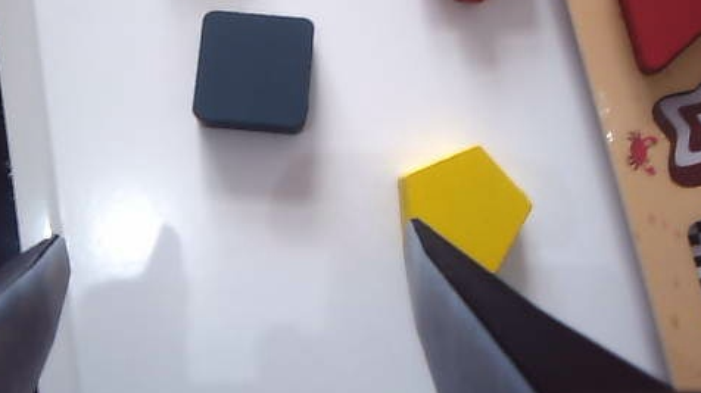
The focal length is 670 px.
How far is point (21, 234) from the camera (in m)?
0.234
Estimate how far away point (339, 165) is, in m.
0.196
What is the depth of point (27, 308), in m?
0.112
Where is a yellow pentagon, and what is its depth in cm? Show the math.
Position in the image: (463, 196)
Edges: (414, 170), (521, 227)
Size in the image = sqrt((521 - 414)^2 + (227 - 170)^2) = 121 px
True size ≈ 3.2 cm
Depth = focal length * true size / size in the image = 670 * 3.2 / 121 = 17.7 cm
